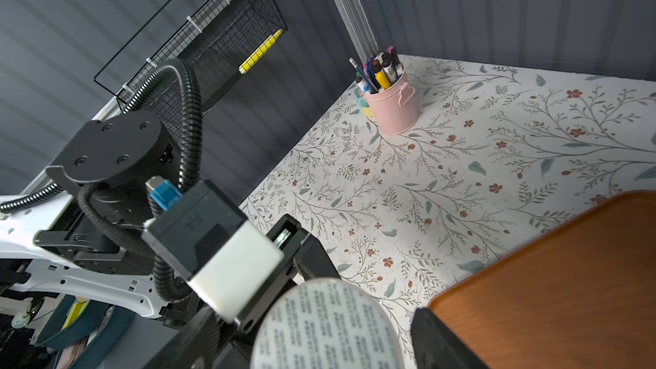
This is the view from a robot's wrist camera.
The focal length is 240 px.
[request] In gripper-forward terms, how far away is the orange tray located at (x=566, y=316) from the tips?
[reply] 0.12 metres
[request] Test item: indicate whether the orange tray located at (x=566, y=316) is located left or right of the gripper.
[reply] right
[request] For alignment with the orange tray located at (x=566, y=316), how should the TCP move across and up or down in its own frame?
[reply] 0.27 metres to the right, 0.16 metres down
